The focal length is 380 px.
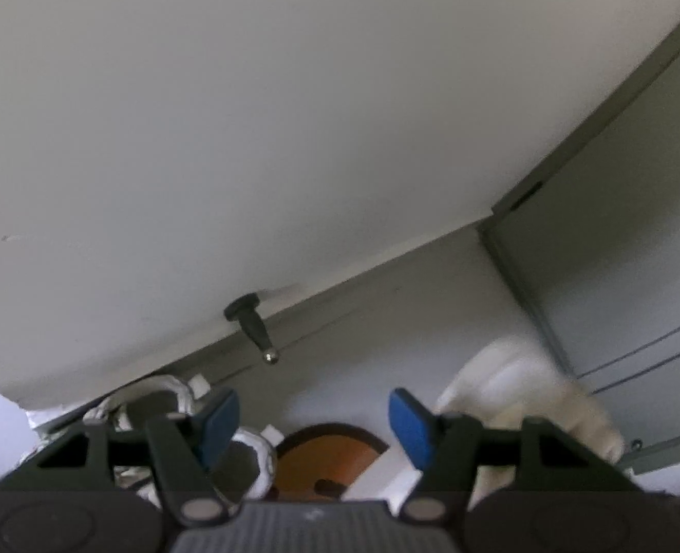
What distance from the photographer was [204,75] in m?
0.101

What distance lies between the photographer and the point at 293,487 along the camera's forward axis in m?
0.283

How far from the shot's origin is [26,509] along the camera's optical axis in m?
0.043

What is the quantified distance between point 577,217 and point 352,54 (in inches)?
20.47

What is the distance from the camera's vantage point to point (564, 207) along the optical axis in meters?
0.514

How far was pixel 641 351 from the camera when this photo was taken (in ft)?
1.531

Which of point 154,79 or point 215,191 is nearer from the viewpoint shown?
point 154,79

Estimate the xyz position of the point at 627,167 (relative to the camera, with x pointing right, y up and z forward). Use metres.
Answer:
(0.412, 0.164, 0.417)

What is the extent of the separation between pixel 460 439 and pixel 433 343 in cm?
37.2

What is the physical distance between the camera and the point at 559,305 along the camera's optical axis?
0.563m

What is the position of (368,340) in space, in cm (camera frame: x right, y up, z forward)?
(3.0, -6.7, 39.7)

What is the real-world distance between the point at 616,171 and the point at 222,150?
54.6 centimetres

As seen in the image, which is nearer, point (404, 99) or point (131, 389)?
point (404, 99)

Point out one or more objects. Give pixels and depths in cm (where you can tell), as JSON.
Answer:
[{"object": "orange mat", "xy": [327, 459], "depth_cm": 30.7}, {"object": "black door stopper", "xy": [256, 325]}]

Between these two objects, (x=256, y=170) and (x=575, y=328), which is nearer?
(x=256, y=170)

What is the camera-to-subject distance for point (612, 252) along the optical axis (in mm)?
473

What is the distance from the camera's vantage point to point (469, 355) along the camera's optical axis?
458mm

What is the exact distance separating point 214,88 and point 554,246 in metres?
0.582
